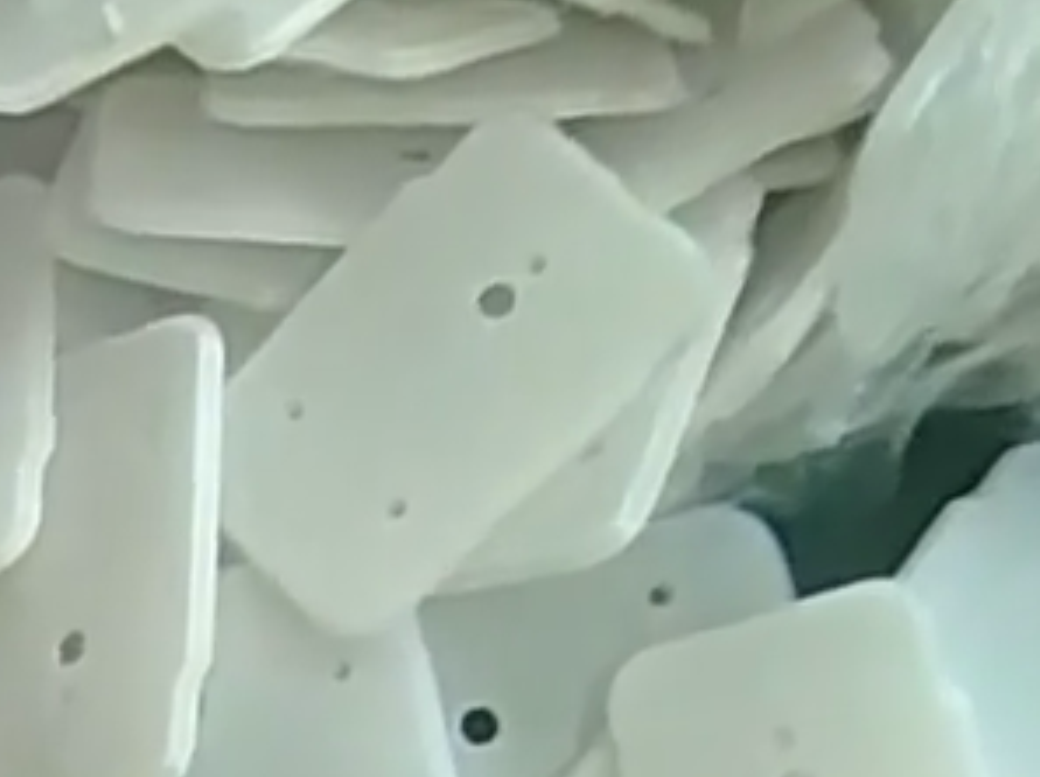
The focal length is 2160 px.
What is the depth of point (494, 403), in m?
0.278
